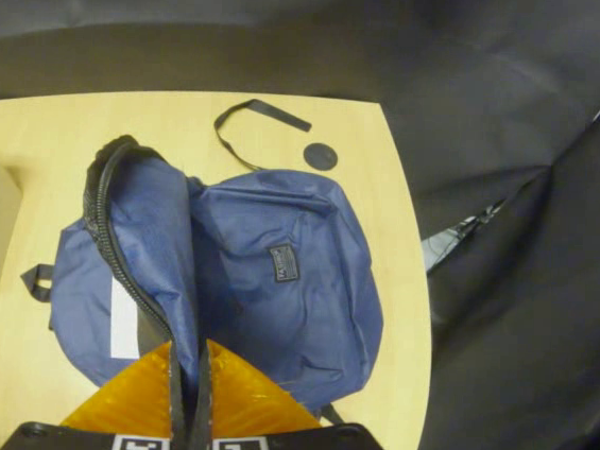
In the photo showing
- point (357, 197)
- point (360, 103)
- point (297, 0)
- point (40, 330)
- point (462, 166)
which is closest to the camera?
point (40, 330)

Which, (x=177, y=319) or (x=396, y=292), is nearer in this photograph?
(x=177, y=319)

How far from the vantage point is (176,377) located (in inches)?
4.20

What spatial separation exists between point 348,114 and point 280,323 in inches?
16.97

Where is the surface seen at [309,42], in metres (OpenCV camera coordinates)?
(0.036, -0.314, 0.480)

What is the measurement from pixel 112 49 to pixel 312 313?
543mm

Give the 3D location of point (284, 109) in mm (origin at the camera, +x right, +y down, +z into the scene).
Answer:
(-18, -229, 592)

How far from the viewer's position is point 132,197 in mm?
143

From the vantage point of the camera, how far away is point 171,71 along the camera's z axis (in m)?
0.521

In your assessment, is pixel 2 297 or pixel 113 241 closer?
pixel 113 241

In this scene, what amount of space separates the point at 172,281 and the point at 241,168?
411 millimetres

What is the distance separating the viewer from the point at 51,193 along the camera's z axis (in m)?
0.442

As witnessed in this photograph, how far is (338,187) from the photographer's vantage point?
18.79 inches

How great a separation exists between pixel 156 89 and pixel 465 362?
1.082 m

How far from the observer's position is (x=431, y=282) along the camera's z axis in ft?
3.897

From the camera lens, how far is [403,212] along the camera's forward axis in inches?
20.89

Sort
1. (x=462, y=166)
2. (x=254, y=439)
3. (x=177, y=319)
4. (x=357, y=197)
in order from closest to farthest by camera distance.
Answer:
(x=254, y=439), (x=177, y=319), (x=357, y=197), (x=462, y=166)

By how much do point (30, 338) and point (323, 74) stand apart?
0.649m

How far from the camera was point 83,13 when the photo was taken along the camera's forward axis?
362 millimetres

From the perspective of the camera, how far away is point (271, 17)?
427mm

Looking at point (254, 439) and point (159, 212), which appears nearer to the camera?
point (254, 439)

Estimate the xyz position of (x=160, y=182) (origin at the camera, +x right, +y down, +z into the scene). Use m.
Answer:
(-0.068, -0.025, 0.162)

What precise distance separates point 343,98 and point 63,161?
517 millimetres
